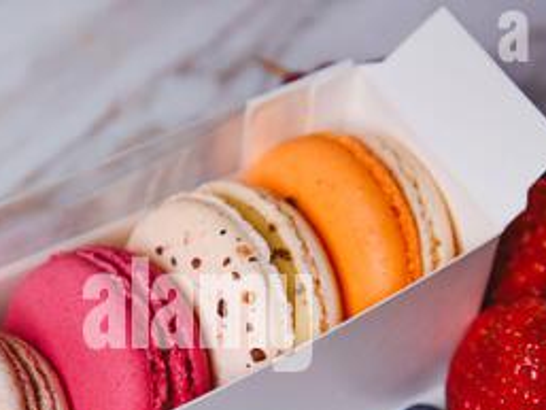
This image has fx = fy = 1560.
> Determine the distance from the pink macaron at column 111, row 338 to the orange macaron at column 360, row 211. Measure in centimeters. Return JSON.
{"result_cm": 5.8}
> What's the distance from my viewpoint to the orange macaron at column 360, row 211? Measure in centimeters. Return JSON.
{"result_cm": 31.9}
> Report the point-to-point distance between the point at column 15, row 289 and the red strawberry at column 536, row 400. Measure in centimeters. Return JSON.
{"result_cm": 11.0}
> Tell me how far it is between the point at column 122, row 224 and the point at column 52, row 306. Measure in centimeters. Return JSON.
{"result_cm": 2.8}
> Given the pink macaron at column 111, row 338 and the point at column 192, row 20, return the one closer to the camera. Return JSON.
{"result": "pink macaron at column 111, row 338"}
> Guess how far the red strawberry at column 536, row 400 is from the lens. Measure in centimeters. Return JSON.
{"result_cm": 31.4}
